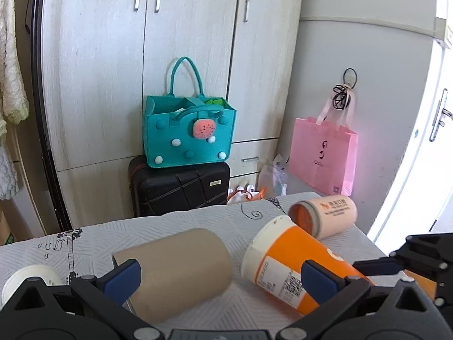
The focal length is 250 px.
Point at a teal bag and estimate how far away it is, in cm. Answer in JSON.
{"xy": [184, 131], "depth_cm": 74.2}
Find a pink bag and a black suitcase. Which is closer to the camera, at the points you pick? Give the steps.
Pink bag: at (324, 148), depth ~ 91.0 cm
Black suitcase: at (160, 192), depth ~ 79.5 cm
Depths: 79.5 < 91.0
Closer to the camera: black suitcase
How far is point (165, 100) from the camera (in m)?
0.770
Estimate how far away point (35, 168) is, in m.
0.896
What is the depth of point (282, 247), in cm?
22.2
